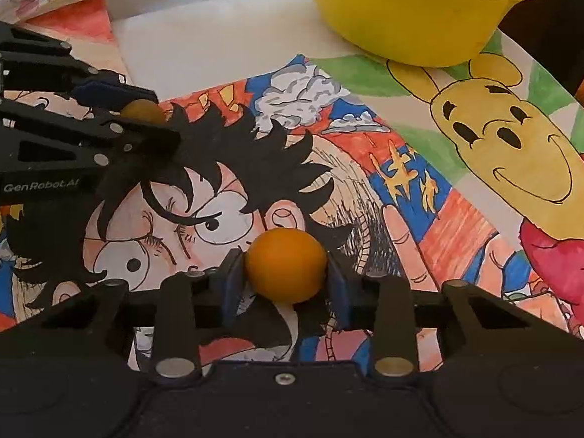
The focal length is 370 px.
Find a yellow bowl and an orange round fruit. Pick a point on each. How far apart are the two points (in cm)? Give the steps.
Yellow bowl: at (412, 16), depth ≈ 23.7 cm
Orange round fruit: at (285, 262), depth ≈ 13.4 cm
Offset across the image ≈ 16.8 cm
Depth offset = 23.7 - 13.4 = 10.3 cm
Distance = √(offset across the image² + depth offset²) = √(16.8² + 10.3²) = 19.7 cm
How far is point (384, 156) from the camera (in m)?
0.207
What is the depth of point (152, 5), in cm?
31.9
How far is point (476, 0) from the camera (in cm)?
20.9
